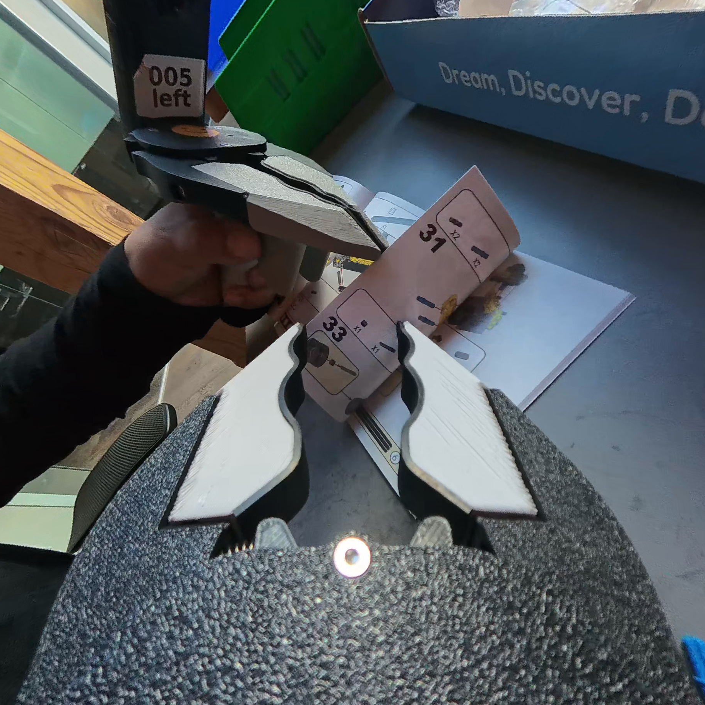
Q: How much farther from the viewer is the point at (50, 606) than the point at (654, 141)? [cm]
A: 15.3 cm.
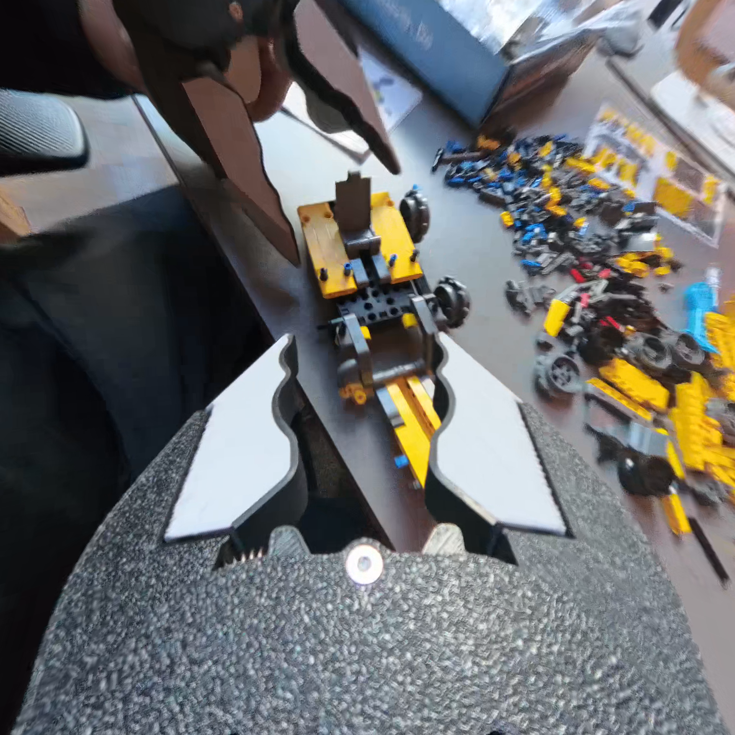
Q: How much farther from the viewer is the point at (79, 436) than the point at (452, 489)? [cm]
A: 14.9 cm.
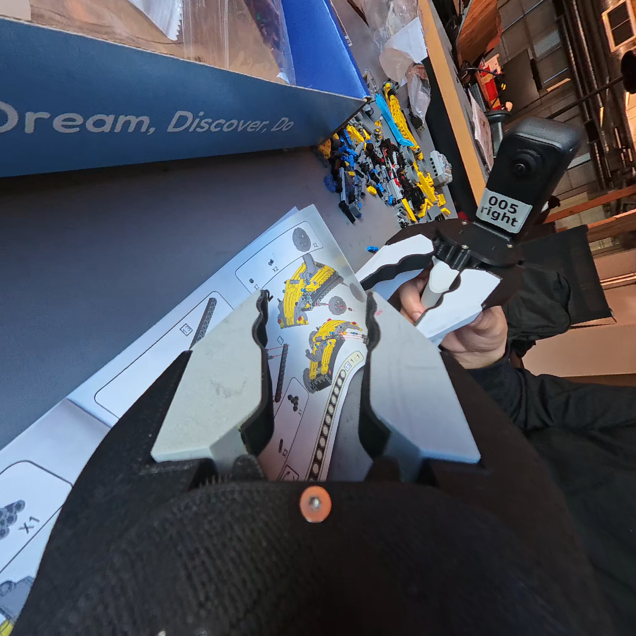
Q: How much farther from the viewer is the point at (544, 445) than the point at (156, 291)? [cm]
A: 24.9 cm.
